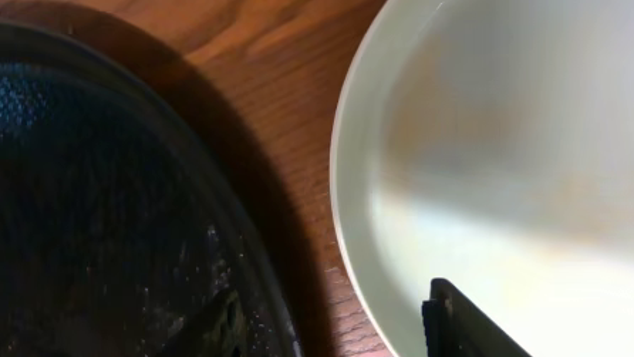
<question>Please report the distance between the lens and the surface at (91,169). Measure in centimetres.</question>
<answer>21 centimetres</answer>
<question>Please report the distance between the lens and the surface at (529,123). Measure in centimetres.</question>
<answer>16 centimetres</answer>
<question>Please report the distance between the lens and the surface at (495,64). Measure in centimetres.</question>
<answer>16 centimetres</answer>
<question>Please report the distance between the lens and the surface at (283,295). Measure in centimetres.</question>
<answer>18 centimetres</answer>
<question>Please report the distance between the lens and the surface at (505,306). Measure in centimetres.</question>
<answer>16 centimetres</answer>
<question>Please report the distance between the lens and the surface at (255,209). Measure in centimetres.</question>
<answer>19 centimetres</answer>
